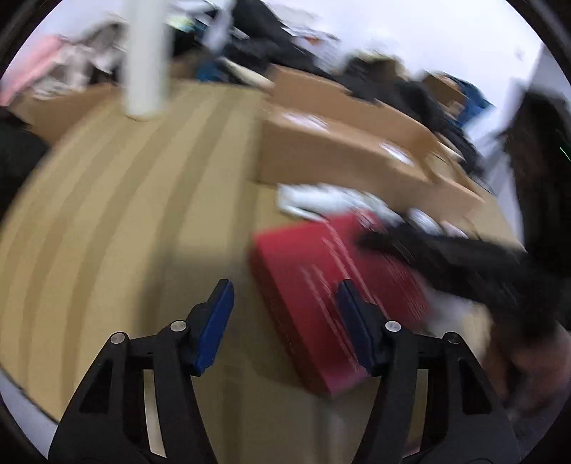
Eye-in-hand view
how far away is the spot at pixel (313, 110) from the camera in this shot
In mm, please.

340

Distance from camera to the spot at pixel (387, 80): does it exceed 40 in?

no

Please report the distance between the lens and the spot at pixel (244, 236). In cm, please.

17.6

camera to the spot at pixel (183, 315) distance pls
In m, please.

0.126

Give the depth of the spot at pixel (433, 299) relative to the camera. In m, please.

0.138

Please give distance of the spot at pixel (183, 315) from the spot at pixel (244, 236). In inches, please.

3.1

